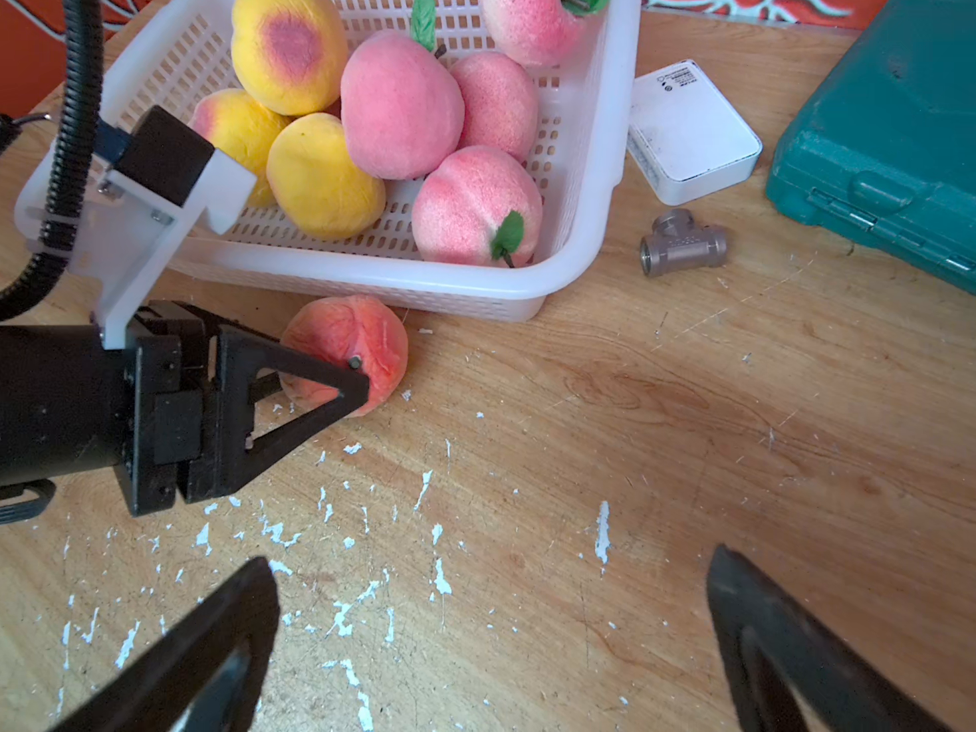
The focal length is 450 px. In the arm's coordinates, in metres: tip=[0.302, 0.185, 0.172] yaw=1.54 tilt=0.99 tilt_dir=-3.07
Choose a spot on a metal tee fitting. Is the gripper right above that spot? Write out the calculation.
Metal tee fitting: pixel (685, 247)
Spot straight below the gripper: (543, 588)
Offset right in the picture ≈ 0.098 m
Offset up in the picture ≈ 0.173 m
Picture right, in the arm's axes = (cos(yaw), sin(yaw)) = (cos(1.54), sin(1.54)) = (0.031, 1.000)
Picture up, in the arm's axes = (-sin(yaw), cos(yaw)) = (-1.000, 0.031)
Move = offset right × picture right + offset up × picture up = 0.098 × (0.031, 1.000) + 0.173 × (-1.000, 0.031) = (-0.170, 0.103) m
Goal = tip + move = (0.302, 0.185) + (-0.170, 0.103) = (0.132, 0.288) m
Length of the move = √((-0.170)² + 0.103²) = 0.199 m
Lined up (within 0.02 m)? 0.199 ≥ 0.02, so no
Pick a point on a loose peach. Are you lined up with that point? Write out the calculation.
Loose peach: pixel (345, 330)
Spot straight below the gripper: (543, 588)
Offset right in the picture ≈ -0.097 m
Offset up in the picture ≈ 0.112 m
Picture right, in the arm's axes = (cos(yaw), sin(yaw)) = (cos(1.54), sin(1.54)) = (0.031, 1.000)
Picture up, in the arm's axes = (-sin(yaw), cos(yaw)) = (-1.000, 0.031)
Move = offset right × picture right + offset up × picture up = -0.097 × (0.031, 1.000) + 0.112 × (-1.000, 0.031) = (-0.115, -0.094) m
Goal = tip + move = (0.302, 0.185) + (-0.115, -0.094) = (0.187, 0.091) m
Length of the move = √((-0.115)² + (-0.094)²) = 0.149 m
Lined up (within 0.02 m)? 0.149 ≥ 0.02, so no
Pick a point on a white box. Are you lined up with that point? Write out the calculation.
White box: pixel (691, 131)
Spot straight below the gripper: (543, 588)
Offset right in the picture ≈ 0.119 m
Offset up in the picture ≈ 0.266 m
Picture right, in the arm's axes = (cos(yaw), sin(yaw)) = (cos(1.54), sin(1.54)) = (0.031, 1.000)
Picture up, in the arm's axes = (-sin(yaw), cos(yaw)) = (-1.000, 0.031)
Move = offset right × picture right + offset up × picture up = 0.119 × (0.031, 1.000) + 0.266 × (-1.000, 0.031) = (-0.262, 0.127) m
Goal = tip + move = (0.302, 0.185) + (-0.262, 0.127) = (0.040, 0.312) m
Length of the move = √((-0.262)² + 0.127²) = 0.291 m
Lined up (within 0.02 m)? 0.291 ≥ 0.02, so no
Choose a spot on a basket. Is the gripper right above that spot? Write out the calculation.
Basket: pixel (400, 106)
Spot straight below the gripper: (543, 588)
Offset right in the picture ≈ -0.062 m
Offset up in the picture ≈ 0.215 m
Picture right, in the arm's axes = (cos(yaw), sin(yaw)) = (cos(1.54), sin(1.54)) = (0.031, 1.000)
Picture up, in the arm's axes = (-sin(yaw), cos(yaw)) = (-1.000, 0.031)
Move = offset right × picture right + offset up × picture up = -0.062 × (0.031, 1.000) + 0.215 × (-1.000, 0.031) = (-0.217, -0.055) m
Goal = tip + move = (0.302, 0.185) + (-0.217, -0.055) = (0.085, 0.130) m
Length of the move = √((-0.217)² + (-0.055)²) = 0.224 m
Lined up (within 0.02 m)? 0.224 ≥ 0.02, so no
